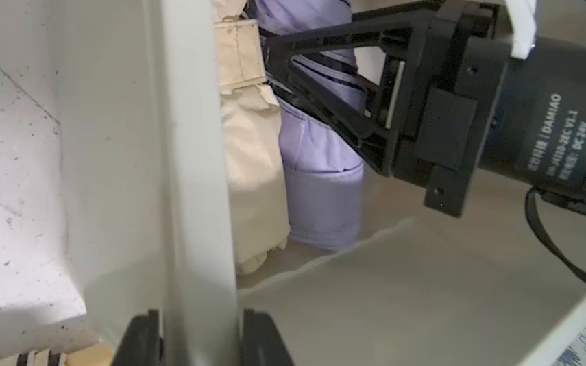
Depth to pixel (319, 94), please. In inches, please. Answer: Around 8.7 in.
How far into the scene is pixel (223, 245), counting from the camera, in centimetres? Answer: Estimated at 9.3 cm.
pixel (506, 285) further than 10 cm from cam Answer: yes
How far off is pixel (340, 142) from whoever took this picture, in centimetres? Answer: I'd estimate 24.4 cm.
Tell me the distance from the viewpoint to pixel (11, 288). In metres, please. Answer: It's about 0.195 m away.
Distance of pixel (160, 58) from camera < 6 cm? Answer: no
